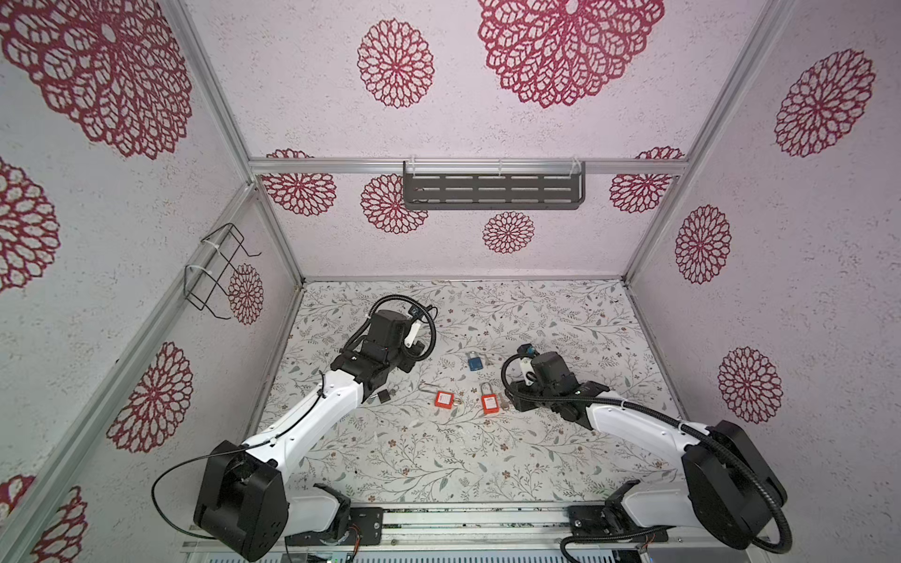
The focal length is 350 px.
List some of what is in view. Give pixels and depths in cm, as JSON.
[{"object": "blue padlock", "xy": [476, 365], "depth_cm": 100.7}, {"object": "aluminium base rail", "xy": [551, 522], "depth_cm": 77.6}]
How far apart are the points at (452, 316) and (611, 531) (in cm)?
68.5
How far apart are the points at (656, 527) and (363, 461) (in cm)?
66.9
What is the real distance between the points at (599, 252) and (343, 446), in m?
1.015
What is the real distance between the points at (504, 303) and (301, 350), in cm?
65.7
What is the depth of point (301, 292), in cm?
123.3
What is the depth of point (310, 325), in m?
1.111
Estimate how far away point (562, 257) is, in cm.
122.6
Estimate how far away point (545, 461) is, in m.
0.851
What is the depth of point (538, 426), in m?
0.907
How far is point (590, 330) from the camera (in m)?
1.101
